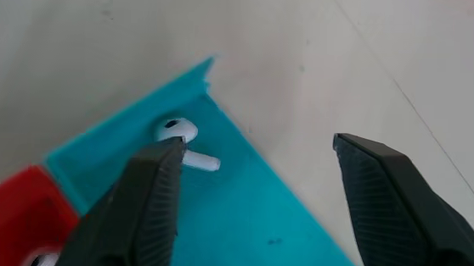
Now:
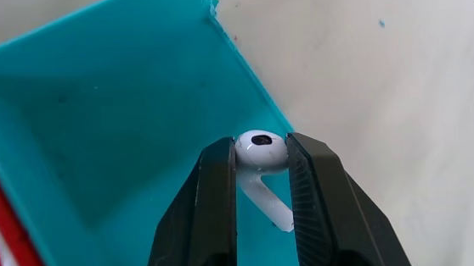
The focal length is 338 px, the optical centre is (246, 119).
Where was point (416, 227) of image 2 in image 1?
hidden
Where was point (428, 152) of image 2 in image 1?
hidden
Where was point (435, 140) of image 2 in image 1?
hidden
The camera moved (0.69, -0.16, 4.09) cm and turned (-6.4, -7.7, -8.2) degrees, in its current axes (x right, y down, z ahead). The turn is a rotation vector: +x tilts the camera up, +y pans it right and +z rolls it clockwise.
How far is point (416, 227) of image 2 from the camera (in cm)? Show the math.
In image 1: hidden, so can't triangulate
Depth ~ 16.7 cm
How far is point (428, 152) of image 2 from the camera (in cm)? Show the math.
In image 1: hidden, so can't triangulate
Depth ~ 17.7 cm
